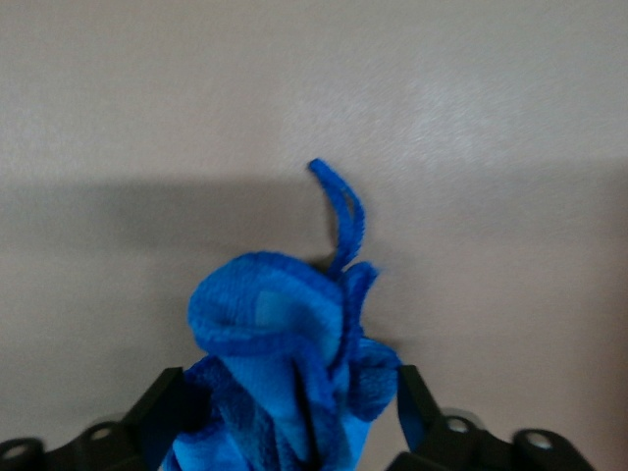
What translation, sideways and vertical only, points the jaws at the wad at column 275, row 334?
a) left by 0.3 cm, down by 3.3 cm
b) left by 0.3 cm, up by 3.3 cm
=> b) left by 0.3 cm, up by 3.3 cm
